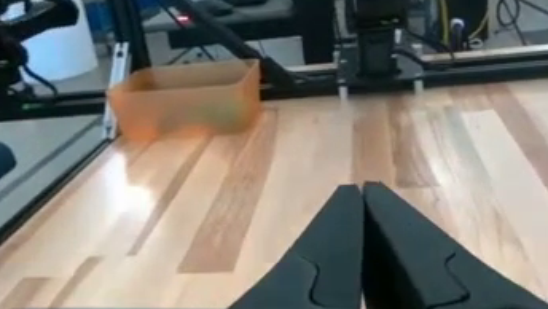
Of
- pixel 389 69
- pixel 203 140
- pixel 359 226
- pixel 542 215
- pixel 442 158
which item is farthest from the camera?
pixel 389 69

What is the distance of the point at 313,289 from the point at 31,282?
1.394 feet

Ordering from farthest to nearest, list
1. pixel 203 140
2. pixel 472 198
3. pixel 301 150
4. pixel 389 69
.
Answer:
1. pixel 389 69
2. pixel 203 140
3. pixel 301 150
4. pixel 472 198

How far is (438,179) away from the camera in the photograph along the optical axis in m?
0.487

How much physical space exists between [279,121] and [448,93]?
0.238 metres

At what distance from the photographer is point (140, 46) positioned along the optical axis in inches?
30.17

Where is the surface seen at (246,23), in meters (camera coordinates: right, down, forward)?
(-0.058, -0.285, 1.112)

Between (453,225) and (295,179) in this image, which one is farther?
(295,179)

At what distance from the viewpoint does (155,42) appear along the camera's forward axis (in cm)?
77.3

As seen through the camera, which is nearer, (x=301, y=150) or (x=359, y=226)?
(x=359, y=226)

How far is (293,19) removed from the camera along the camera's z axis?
1.119 m

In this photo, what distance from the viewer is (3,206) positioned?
557mm

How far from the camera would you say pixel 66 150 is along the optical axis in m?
0.708

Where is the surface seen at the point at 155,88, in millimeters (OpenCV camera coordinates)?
(-170, -96, 756)

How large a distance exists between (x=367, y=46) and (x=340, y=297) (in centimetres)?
68.8

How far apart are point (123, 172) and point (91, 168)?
2.10 inches

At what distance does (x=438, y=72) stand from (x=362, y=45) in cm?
12.0

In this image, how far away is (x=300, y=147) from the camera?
59.9 cm

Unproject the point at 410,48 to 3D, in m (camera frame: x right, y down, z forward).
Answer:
(0.205, -0.159, 0.755)

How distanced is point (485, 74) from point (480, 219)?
14.50 inches

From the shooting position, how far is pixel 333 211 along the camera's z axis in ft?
0.300

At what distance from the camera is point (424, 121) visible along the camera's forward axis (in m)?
0.617
